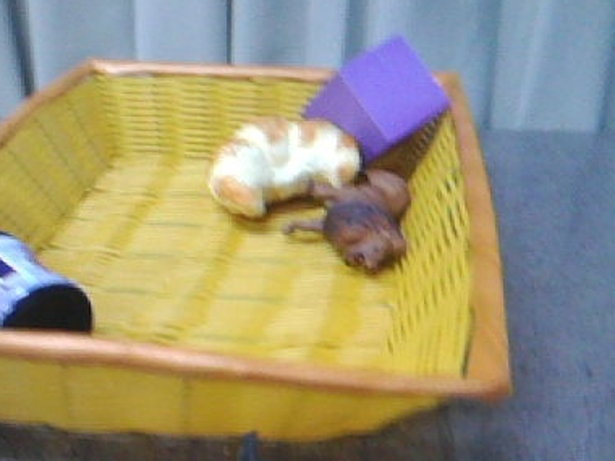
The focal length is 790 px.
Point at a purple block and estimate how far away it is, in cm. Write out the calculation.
Location: (382, 94)
Opposite edges: (339, 125), (424, 66)
Apparent size = √((424 − 339)² + (125 − 66)²) = 103 px
Actual size ≈ 6.7 cm
Distance = focal length × actual size / apparent size = 790 × 6.7 / 103 = 51.4 cm
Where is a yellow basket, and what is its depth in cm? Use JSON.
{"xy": [235, 329], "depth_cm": 40.3}
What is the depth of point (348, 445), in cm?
33.0
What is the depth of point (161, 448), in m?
0.329
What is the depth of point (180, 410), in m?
0.299
